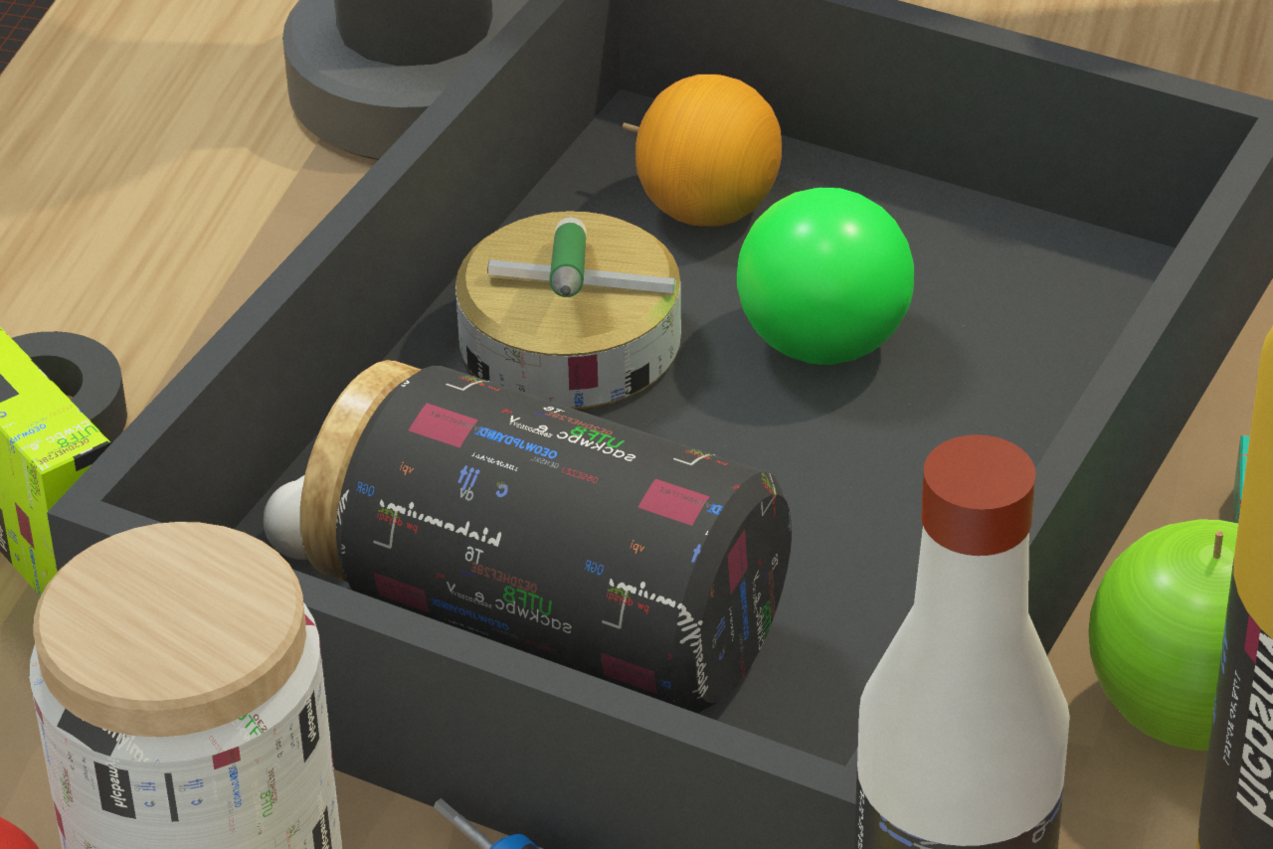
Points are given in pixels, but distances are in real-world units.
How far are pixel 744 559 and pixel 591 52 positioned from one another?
1.110 feet

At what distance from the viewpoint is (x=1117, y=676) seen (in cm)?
113.8

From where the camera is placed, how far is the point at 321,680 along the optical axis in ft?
3.423

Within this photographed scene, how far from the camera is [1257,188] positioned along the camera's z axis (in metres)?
1.284

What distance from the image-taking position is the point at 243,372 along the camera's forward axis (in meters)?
1.223

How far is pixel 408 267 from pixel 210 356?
12.8 centimetres

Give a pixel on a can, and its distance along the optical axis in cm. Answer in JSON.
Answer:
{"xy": [577, 331], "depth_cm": 127.9}

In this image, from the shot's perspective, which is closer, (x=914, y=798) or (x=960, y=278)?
(x=914, y=798)

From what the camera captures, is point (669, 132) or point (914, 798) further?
point (669, 132)

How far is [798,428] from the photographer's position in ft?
4.228

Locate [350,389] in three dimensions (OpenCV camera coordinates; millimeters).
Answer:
(-98, -12, 1184)

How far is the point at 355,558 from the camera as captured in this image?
1174 millimetres

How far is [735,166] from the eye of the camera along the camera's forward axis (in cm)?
134.3

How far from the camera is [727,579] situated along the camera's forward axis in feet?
3.730

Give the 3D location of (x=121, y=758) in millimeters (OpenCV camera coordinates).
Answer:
(-150, 97, 1007)

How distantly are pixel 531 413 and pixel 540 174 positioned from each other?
0.256m

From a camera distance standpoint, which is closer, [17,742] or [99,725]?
[99,725]

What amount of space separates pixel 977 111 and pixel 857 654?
0.898ft
